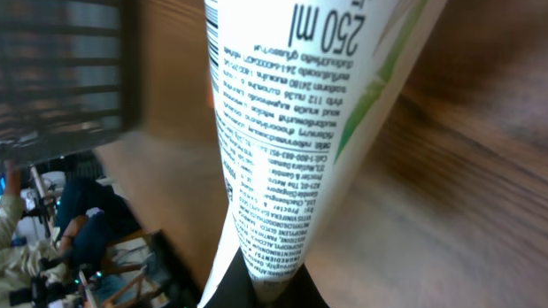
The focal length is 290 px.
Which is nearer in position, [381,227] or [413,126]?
[413,126]

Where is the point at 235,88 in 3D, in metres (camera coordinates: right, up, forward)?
(-0.008, 0.014, 0.062)

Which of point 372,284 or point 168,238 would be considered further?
point 168,238

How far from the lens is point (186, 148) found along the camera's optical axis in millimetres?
345

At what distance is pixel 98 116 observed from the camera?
40.0 centimetres

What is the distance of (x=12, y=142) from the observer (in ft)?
1.11

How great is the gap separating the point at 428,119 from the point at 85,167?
3.31 m

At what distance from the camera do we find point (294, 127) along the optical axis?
0.06 m

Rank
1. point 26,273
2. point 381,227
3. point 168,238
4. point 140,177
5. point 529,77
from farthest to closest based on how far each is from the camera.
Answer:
point 26,273 → point 140,177 → point 168,238 → point 381,227 → point 529,77

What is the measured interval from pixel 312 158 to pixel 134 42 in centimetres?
41.4

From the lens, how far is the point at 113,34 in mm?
369

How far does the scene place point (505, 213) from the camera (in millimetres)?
133

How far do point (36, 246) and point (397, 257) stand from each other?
230.4 cm

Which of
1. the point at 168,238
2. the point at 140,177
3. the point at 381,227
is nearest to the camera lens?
the point at 381,227

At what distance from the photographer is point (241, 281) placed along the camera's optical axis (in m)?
0.07

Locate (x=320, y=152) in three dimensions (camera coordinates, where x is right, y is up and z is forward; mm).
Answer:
(10, 0, 64)

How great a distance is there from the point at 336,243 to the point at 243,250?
14.9cm

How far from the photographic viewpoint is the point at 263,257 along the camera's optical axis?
72 millimetres

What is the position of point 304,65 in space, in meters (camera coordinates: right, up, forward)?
(0.006, 0.017, 0.055)

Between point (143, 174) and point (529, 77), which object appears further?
point (143, 174)

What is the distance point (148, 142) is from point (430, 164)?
0.39m

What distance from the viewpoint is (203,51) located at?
0.28m

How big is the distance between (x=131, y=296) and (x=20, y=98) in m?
0.28
